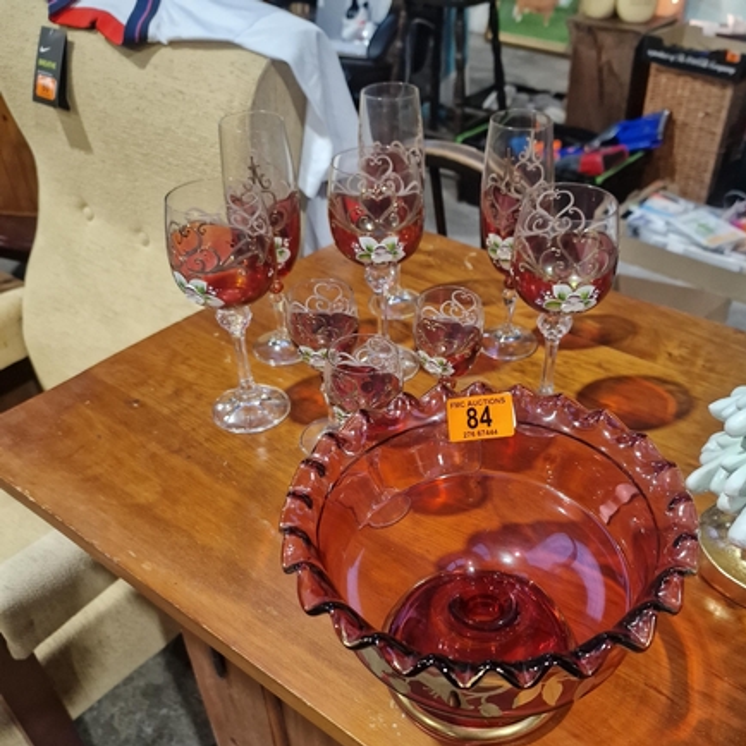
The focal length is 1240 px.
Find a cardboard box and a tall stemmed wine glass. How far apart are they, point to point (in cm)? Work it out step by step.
Cardboard box: at (722, 279), depth ≈ 204.0 cm
Tall stemmed wine glass: at (226, 284), depth ≈ 89.3 cm
Gap in the image plane ≈ 64.5 cm
Depth gap = 204.0 − 89.3 = 114.7 cm
Distance = √(gap in the image plane² + depth gap²) = √(64.5² + 114.7²) = 131.6 cm
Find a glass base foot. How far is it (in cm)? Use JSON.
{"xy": [466, 731], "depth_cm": 71.6}
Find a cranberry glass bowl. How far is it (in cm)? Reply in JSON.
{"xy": [490, 556], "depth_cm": 83.0}
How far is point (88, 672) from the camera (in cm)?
113.9
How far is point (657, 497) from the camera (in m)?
0.76
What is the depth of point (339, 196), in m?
0.96
